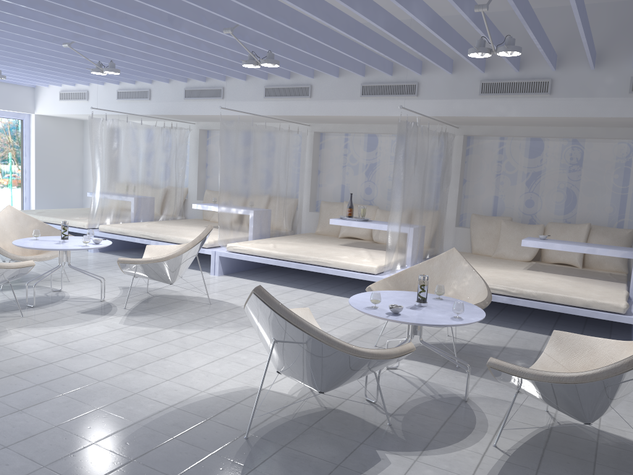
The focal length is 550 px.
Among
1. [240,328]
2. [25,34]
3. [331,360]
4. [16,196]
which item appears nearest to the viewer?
[331,360]

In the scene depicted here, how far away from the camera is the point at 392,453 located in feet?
8.59

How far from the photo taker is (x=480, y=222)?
6.89 metres

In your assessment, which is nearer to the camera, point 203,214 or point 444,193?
point 444,193

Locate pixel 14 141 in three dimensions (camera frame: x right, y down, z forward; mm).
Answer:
(-6160, -1948, 11182)

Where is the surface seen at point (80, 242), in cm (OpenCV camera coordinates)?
(-215, 5, 501)

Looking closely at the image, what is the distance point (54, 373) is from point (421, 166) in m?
4.07

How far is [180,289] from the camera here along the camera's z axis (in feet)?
18.8

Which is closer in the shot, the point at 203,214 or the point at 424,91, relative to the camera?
the point at 424,91

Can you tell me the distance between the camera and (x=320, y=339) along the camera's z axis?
252cm

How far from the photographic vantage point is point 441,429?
114 inches

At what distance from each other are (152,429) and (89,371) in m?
0.91

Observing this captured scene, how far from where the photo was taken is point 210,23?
4.62 meters

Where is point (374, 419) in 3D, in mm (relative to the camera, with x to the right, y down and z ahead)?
(313, 986, 2970)

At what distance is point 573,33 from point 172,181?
6017 millimetres

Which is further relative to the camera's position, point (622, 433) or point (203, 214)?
point (203, 214)

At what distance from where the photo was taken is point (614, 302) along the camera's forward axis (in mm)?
4497

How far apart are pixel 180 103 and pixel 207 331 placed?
4.62 m

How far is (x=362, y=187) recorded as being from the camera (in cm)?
794

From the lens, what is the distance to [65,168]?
10278 millimetres

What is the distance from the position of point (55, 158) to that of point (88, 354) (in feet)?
24.6

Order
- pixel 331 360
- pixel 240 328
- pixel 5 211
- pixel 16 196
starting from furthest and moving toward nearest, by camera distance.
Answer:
1. pixel 16 196
2. pixel 5 211
3. pixel 240 328
4. pixel 331 360

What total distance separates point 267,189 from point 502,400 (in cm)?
467
